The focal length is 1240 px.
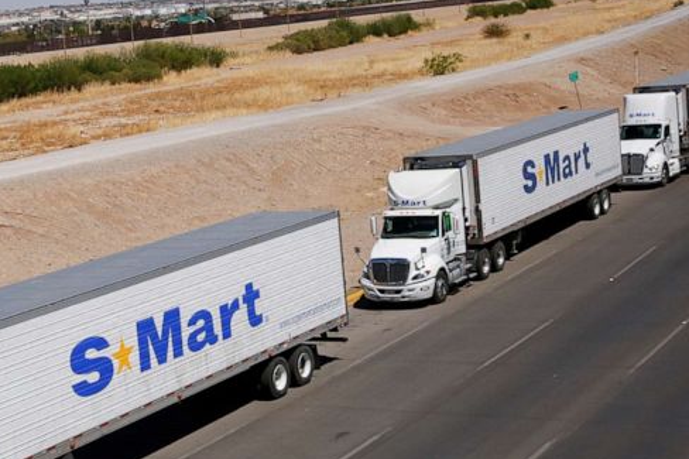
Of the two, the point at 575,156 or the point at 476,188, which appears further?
the point at 575,156

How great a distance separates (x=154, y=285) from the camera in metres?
21.3

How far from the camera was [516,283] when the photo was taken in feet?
114

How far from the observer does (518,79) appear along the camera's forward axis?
80623mm

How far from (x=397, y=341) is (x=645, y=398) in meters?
7.54

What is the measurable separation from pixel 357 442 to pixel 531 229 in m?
21.7

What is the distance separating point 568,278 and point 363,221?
37.5ft

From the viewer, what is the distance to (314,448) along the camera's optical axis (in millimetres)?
21972

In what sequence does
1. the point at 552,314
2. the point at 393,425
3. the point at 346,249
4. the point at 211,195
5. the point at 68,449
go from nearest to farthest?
1. the point at 68,449
2. the point at 393,425
3. the point at 552,314
4. the point at 346,249
5. the point at 211,195

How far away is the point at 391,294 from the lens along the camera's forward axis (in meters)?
32.4

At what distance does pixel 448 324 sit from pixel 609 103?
5219cm

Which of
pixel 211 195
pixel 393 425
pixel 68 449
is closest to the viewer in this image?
pixel 68 449

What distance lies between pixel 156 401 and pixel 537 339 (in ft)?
33.9

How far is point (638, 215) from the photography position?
1728 inches

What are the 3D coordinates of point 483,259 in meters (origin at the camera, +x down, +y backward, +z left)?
(0.83, -35.21, -3.88)

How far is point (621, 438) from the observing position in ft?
69.6

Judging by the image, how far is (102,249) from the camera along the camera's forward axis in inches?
1611

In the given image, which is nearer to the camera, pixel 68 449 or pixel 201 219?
pixel 68 449

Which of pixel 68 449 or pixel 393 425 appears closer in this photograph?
pixel 68 449

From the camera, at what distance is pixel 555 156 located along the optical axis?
129 ft

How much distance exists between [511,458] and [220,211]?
27684 mm

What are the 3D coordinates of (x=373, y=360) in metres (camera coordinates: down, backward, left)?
(2.93, -27.84, -0.64)

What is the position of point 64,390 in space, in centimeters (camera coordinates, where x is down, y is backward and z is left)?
(253, -1929, 441)
